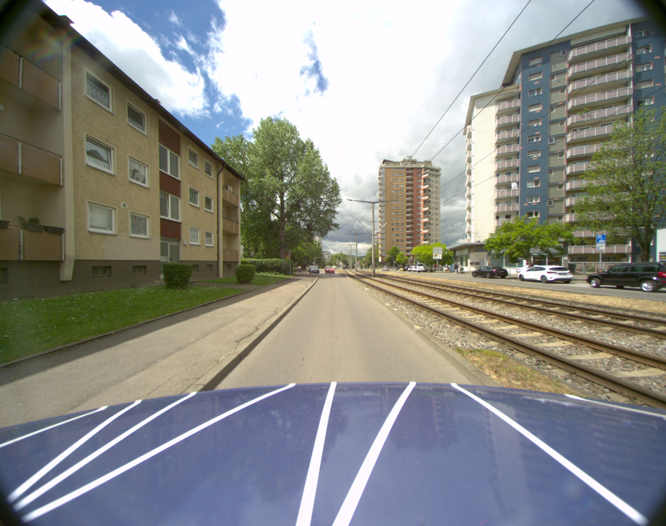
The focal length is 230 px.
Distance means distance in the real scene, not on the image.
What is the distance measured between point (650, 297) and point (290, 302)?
17.9 meters

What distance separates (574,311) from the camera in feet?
26.9

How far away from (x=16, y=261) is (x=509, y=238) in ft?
105

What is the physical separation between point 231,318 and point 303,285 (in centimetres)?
1039

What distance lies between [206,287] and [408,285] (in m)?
14.4

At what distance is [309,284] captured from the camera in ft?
60.1

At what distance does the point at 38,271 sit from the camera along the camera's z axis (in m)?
8.07

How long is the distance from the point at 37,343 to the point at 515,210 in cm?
5725

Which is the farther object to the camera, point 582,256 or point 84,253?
point 582,256

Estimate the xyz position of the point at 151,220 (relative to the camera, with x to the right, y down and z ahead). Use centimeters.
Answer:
(-1003, -247, 1286)

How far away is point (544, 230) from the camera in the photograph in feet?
75.5

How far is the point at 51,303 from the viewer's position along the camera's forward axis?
24.8 feet

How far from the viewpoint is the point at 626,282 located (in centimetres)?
1382

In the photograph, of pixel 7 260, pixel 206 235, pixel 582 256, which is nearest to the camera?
pixel 7 260

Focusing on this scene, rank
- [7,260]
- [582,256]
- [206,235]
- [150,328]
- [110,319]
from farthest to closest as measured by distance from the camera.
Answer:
1. [582,256]
2. [206,235]
3. [7,260]
4. [110,319]
5. [150,328]

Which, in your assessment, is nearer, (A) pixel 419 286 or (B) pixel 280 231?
(A) pixel 419 286

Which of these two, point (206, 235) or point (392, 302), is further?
point (206, 235)

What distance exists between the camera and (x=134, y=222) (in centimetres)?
1205

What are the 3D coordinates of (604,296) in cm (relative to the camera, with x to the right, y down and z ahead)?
(1362, 157, 1177)

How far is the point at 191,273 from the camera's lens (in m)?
11.2

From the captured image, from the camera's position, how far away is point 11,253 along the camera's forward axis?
726 cm

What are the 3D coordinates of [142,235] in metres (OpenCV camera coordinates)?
(-10.18, -1.58, 12.39)

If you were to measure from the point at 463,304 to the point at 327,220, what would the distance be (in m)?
23.8
